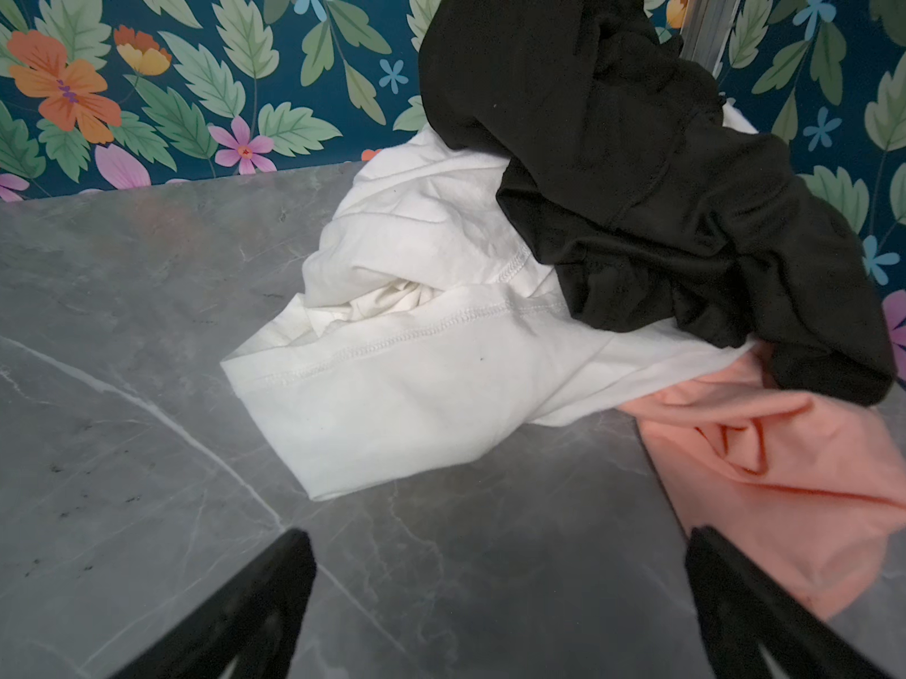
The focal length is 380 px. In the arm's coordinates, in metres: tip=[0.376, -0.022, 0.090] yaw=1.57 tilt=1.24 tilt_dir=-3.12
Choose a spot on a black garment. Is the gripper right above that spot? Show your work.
Black garment: pixel (674, 220)
Spot straight below the gripper: (504, 609)
Offset right in the picture ≈ 0.084 m
Offset up in the picture ≈ 0.126 m
Picture right, in the arm's axes = (cos(yaw), sin(yaw)) = (cos(1.57), sin(1.57)) = (0.001, 1.000)
Picture up, in the arm's axes = (-sin(yaw), cos(yaw)) = (-1.000, 0.001)
Move = offset right × picture right + offset up × picture up = 0.084 × (0.001, 1.000) + 0.126 × (-1.000, 0.001) = (-0.126, 0.084) m
Target = tip + move = (0.376, -0.022) + (-0.126, 0.084) = (0.250, 0.062) m
Distance to move = √((-0.126)² + 0.084²) = 0.151 m
Lined up (within 0.02 m)? 0.151 ≥ 0.02, so no
